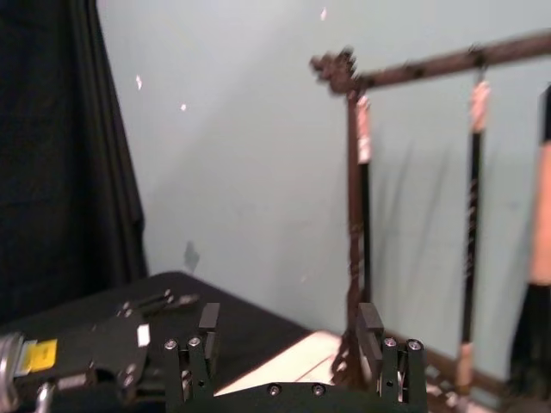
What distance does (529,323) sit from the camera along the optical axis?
20.1cm

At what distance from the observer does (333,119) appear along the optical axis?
443mm

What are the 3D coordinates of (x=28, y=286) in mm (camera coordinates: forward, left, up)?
(786, 573, -186)

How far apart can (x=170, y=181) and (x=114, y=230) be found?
22.0 cm

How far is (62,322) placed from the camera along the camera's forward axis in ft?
2.016

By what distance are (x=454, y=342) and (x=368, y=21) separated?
373 mm

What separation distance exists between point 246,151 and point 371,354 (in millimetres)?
468

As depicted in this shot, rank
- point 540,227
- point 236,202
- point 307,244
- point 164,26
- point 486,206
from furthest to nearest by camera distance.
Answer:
point 164,26 > point 236,202 > point 307,244 > point 486,206 > point 540,227

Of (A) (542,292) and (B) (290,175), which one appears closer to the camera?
(A) (542,292)

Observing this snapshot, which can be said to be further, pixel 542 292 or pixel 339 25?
pixel 339 25

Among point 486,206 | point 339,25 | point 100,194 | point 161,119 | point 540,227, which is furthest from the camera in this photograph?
point 100,194

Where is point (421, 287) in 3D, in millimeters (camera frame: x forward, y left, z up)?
(391, -172, -94)

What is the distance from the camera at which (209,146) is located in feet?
2.111

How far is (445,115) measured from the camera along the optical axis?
34.2cm

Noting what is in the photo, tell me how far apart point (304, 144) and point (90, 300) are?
1.785 ft

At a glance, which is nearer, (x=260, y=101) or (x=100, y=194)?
(x=260, y=101)

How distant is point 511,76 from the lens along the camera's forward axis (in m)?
0.297

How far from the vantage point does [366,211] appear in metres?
0.293

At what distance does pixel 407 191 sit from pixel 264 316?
326 millimetres

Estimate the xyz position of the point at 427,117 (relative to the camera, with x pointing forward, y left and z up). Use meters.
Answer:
(0.355, -0.162, 0.094)

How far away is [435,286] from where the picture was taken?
37.9 centimetres

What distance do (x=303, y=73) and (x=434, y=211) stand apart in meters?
0.249

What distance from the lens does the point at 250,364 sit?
45.3 centimetres
